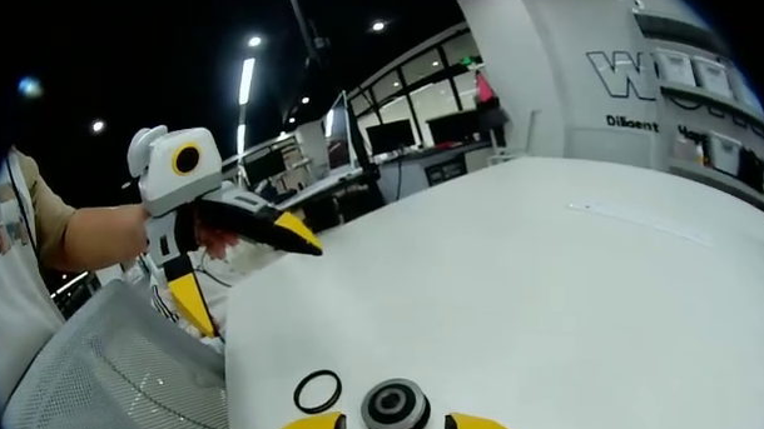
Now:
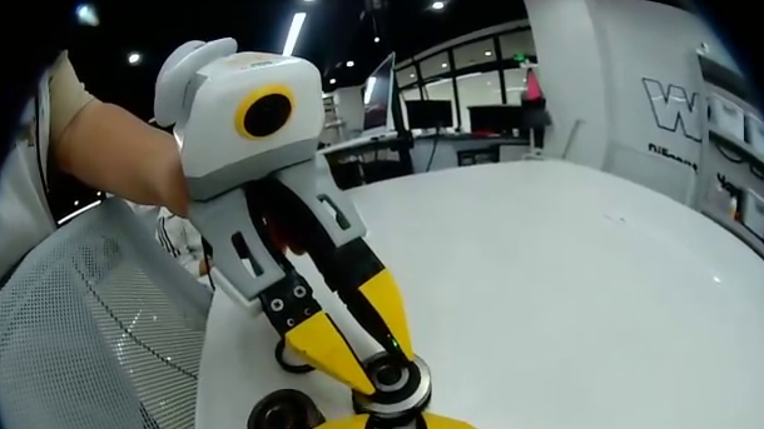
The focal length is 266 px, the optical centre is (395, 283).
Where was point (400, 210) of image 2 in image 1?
[378, 247]
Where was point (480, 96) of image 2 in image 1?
[436, 107]
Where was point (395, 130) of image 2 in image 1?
[359, 166]
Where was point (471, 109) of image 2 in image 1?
[430, 123]
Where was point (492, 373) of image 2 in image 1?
[479, 382]
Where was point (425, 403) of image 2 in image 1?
[422, 418]
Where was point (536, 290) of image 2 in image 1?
[510, 300]
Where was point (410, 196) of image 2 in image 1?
[385, 231]
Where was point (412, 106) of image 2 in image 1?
[373, 132]
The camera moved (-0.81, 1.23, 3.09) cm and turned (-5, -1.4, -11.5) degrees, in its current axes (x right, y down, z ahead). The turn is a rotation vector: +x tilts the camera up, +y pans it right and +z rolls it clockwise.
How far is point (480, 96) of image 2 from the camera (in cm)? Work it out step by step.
In image 1: (436, 107)
Lens distortion: too large to triangulate
Depth: about 287.9 cm
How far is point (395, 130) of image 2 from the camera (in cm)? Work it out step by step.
In image 1: (359, 166)
Lens distortion: too large to triangulate
Depth: about 60.9 cm
